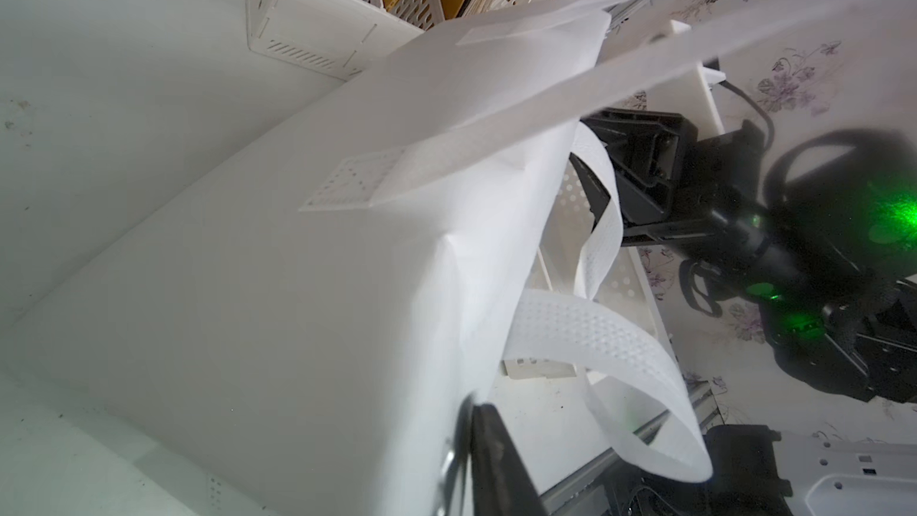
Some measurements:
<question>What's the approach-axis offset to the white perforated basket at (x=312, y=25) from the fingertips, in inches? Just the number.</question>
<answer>11.7</answer>
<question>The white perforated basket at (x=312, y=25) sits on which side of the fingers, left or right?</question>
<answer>left</answer>
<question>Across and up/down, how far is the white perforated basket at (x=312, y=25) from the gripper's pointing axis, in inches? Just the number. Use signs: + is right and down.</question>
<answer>-4.2, -2.3</answer>
